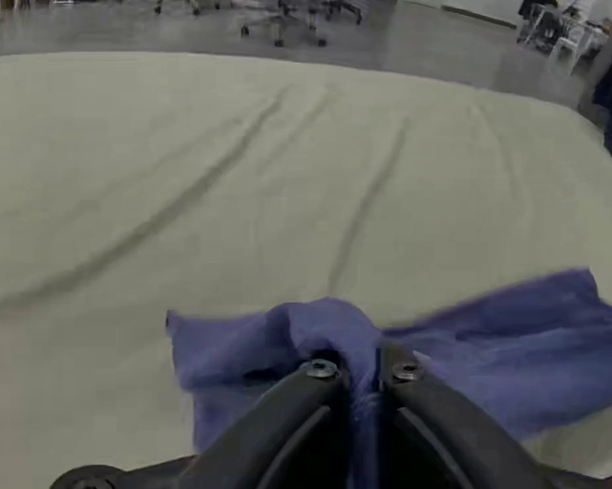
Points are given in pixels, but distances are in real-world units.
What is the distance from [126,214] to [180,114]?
0.909ft

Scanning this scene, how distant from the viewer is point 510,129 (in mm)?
804

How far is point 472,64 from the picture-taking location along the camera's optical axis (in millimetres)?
3201

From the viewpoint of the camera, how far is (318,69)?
906 mm

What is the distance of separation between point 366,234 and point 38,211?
43.5 cm

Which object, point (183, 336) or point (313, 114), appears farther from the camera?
point (313, 114)

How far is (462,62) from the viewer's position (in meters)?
3.167

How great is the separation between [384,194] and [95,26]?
332.3cm

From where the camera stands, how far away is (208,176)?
1.709 ft

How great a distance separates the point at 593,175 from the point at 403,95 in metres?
0.513

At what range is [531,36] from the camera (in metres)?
4.874

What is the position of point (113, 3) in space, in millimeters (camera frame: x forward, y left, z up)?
(3184, 2201, 2421)

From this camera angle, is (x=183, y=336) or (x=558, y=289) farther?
(x=558, y=289)

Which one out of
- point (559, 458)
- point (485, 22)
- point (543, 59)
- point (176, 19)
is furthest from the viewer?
point (485, 22)

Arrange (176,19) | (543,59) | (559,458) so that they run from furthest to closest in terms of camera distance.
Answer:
(543,59)
(176,19)
(559,458)

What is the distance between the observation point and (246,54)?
2341 mm

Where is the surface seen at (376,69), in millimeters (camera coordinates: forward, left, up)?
(2503, -490, 1272)

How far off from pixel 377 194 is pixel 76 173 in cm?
44.7

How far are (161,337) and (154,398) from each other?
0.203 feet

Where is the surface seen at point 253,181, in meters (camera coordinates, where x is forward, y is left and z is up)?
(0.527, 0.075, 0.087)

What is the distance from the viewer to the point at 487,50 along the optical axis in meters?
3.899

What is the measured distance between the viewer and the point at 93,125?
1.910 ft

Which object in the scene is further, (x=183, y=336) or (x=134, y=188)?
(x=134, y=188)
